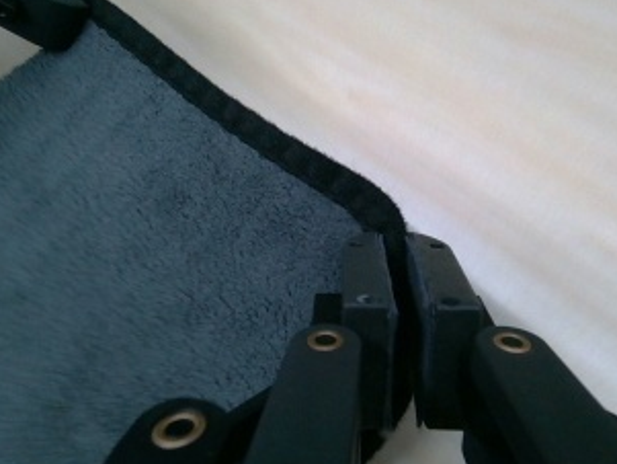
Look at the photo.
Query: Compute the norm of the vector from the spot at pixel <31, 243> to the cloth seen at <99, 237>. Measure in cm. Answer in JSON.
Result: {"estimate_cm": 2.4}
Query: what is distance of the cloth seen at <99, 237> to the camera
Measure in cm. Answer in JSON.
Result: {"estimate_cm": 14.4}
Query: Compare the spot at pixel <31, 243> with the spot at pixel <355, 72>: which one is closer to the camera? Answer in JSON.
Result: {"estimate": "spot at pixel <31, 243>"}
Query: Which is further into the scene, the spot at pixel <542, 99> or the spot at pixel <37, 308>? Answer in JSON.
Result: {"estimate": "spot at pixel <542, 99>"}
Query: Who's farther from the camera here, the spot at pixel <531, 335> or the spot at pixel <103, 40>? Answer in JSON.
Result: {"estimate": "spot at pixel <103, 40>"}
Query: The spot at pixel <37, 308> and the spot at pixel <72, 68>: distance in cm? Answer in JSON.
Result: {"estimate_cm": 10.4}
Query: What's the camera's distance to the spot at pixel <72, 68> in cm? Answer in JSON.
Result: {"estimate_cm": 18.5}
